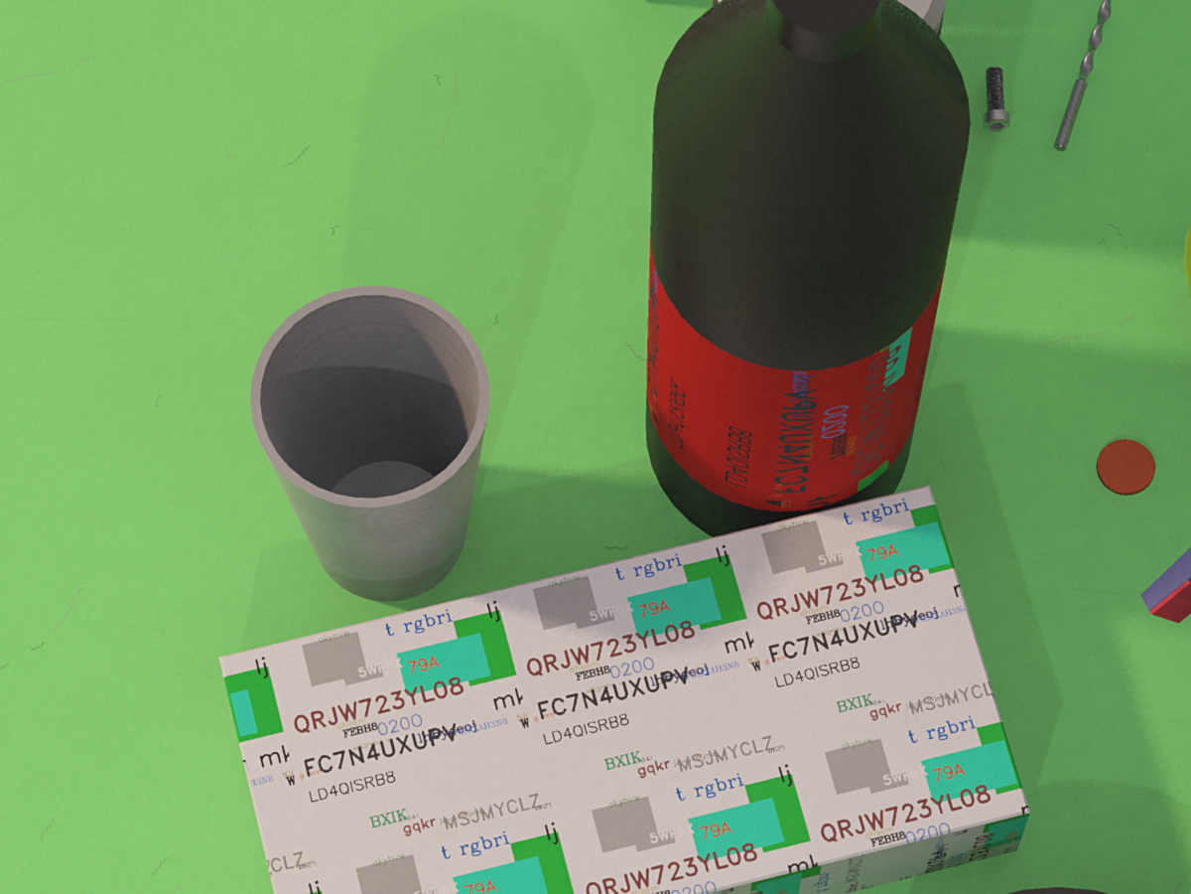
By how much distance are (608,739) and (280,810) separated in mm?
104

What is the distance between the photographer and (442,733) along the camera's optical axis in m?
1.25

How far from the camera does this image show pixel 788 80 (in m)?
1.07

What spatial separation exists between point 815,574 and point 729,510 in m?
0.04

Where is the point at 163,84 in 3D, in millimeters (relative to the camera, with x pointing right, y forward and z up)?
(-148, 1382, 124)

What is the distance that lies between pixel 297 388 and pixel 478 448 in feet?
0.22

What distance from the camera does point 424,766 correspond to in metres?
1.25

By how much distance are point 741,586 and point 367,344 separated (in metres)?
0.14

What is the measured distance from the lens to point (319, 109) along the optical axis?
137.8 cm

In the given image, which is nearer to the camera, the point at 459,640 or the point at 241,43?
the point at 459,640

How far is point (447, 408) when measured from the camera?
127.3 centimetres

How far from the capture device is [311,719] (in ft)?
4.11

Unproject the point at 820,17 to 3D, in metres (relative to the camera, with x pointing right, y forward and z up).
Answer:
(0.058, 1.041, 0.111)

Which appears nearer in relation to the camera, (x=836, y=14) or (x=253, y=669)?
(x=836, y=14)

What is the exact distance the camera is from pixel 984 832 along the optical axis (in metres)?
1.25

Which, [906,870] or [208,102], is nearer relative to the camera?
[906,870]

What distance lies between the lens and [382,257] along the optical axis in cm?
135.8
